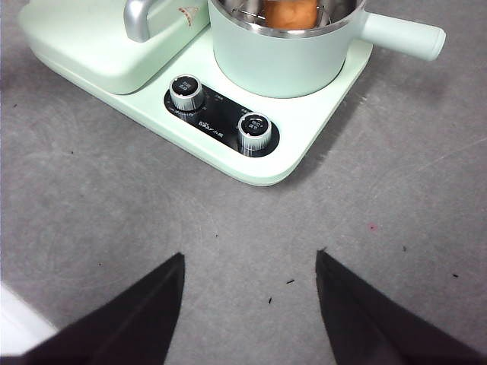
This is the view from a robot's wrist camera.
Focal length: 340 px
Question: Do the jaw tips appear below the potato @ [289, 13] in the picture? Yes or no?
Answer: Yes.

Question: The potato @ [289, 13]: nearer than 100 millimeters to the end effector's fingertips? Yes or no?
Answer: No.

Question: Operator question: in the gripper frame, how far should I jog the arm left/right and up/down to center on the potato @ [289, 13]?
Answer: 37 millimeters to the right, then 102 millimeters up.

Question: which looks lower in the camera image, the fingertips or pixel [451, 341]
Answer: Pixel [451, 341].

